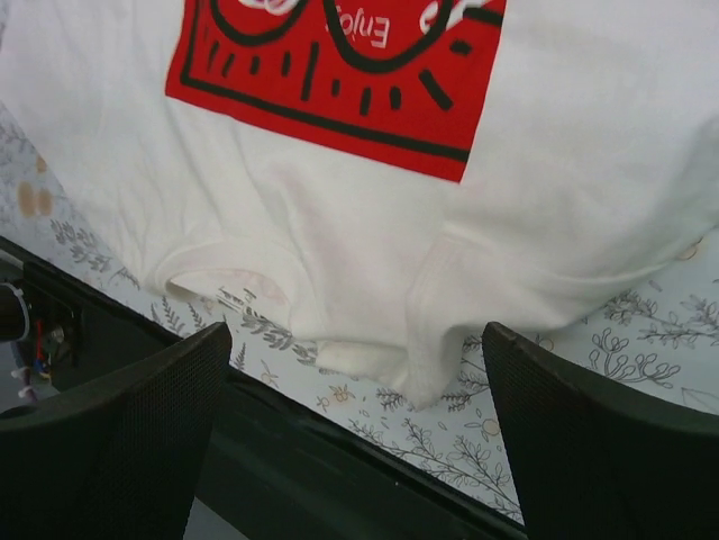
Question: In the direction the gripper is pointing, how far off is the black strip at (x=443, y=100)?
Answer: About 5.1 inches

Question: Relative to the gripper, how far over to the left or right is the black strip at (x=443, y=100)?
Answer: 1.7 inches right

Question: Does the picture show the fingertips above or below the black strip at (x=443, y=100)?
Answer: Below

